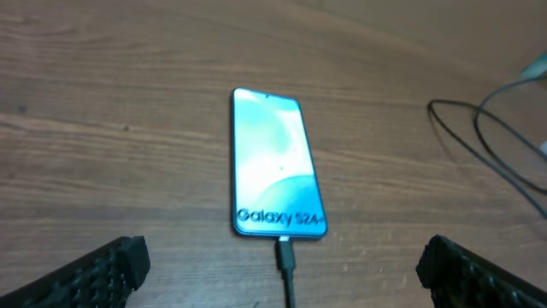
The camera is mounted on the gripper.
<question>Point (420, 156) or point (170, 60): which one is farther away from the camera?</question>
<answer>Point (420, 156)</answer>
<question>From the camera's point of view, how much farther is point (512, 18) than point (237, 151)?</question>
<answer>402 mm</answer>
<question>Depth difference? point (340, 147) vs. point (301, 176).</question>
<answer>59 mm</answer>
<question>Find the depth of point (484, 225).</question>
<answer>304 mm</answer>
